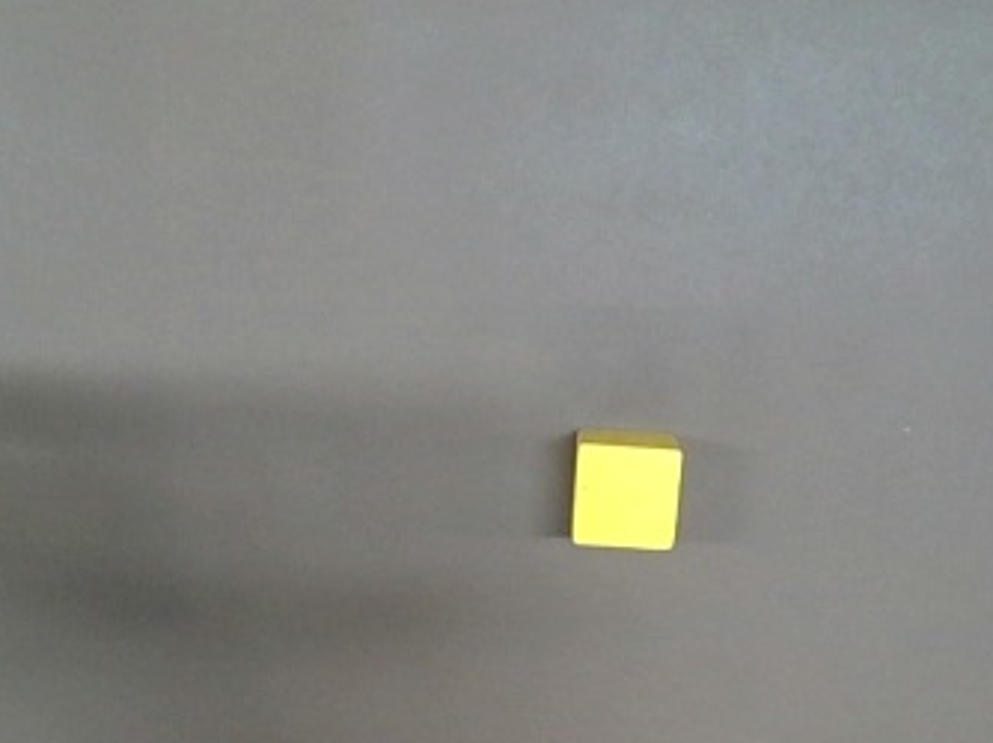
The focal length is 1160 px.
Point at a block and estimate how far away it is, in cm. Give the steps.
Position in the image: (625, 491)
Edges: (622, 547), (629, 431)
Span in pixels = √((629 - 622)² + (547 - 431)²) = 116 px
Actual span ≈ 5.7 cm
Depth = focal length · actual span / span in pixels = 1160 · 5.7 / 116 = 57.0 cm
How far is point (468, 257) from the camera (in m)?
0.568
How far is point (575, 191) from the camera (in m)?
0.558
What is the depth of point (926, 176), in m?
0.549
